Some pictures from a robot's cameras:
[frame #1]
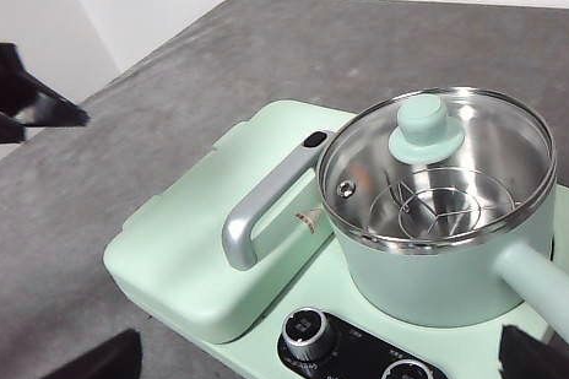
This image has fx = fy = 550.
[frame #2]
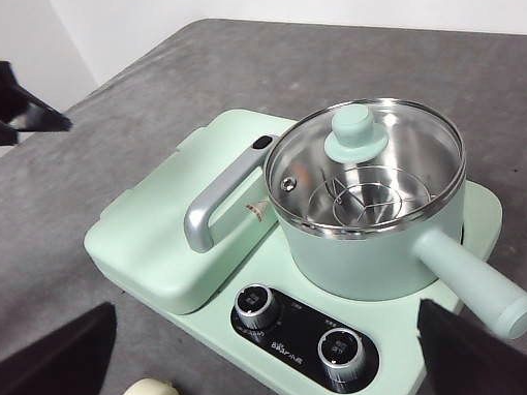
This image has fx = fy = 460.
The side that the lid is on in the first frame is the right.
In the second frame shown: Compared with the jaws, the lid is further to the right in the image.
